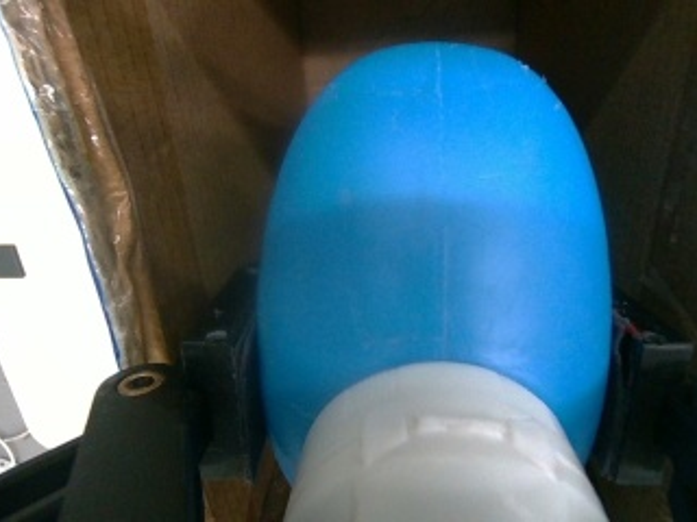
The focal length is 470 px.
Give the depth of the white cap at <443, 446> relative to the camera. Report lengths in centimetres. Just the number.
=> 5.3
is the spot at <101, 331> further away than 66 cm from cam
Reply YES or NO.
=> NO.
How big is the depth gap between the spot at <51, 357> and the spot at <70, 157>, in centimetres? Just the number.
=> 26.3
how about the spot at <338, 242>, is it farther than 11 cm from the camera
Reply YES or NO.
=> NO.
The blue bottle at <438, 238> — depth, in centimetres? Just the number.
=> 6.7
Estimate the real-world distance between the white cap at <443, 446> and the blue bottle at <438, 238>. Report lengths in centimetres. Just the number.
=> 2.8
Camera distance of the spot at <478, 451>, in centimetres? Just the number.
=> 5.3
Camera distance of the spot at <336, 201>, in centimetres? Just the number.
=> 7.1
